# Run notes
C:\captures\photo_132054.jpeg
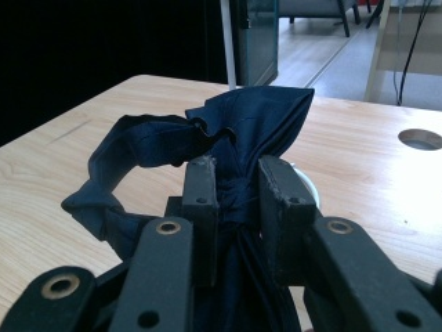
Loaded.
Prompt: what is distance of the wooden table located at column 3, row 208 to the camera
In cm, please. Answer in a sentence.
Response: The wooden table located at column 3, row 208 appears at a camera distance of 33.9 centimetres.

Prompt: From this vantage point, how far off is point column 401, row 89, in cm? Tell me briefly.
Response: The depth of point column 401, row 89 is 136.7 centimetres.

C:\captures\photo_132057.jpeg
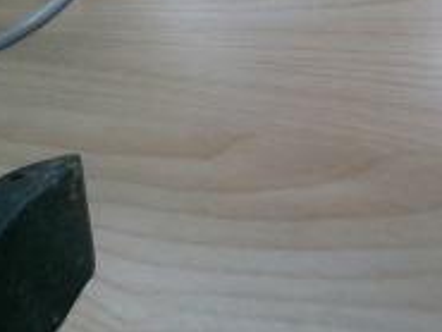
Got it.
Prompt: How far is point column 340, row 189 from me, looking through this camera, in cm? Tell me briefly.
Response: Point column 340, row 189 sits 16.6 centimetres from the camera.

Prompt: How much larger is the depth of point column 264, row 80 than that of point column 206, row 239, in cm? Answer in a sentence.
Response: Taking point column 206, row 239 as the reference, point column 264, row 80 is farther away by 4.1 centimetres.

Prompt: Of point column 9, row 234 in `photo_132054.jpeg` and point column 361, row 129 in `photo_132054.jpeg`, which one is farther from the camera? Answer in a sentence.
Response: Given point column 361, row 129 in `photo_132054.jpeg` and point column 9, row 234 in `photo_132054.jpeg`, the farther one from the lens is point column 361, row 129 in `photo_132054.jpeg`.

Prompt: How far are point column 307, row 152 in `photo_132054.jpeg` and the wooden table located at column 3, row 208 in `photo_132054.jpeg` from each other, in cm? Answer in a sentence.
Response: The real-world distance between point column 307, row 152 in `photo_132054.jpeg` and the wooden table located at column 3, row 208 in `photo_132054.jpeg` is approximately 36.5 centimetres.

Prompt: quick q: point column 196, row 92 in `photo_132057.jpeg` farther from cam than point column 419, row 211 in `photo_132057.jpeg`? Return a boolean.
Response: true

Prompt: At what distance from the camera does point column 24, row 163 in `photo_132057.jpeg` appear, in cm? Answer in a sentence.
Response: Looking through the camera, point column 24, row 163 in `photo_132057.jpeg` is about 21.1 centimetres away.

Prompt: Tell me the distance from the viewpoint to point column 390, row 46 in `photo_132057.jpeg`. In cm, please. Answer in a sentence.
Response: Seen from the camera, point column 390, row 46 in `photo_132057.jpeg` lies at a depth of 20.3 centimetres.

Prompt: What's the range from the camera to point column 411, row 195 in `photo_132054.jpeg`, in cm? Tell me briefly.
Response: The depth of point column 411, row 195 in `photo_132054.jpeg` is 29.7 centimetres.

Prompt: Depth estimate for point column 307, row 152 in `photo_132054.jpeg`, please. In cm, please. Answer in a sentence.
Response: Looking through the camera, point column 307, row 152 in `photo_132054.jpeg` is about 37.0 centimetres away.

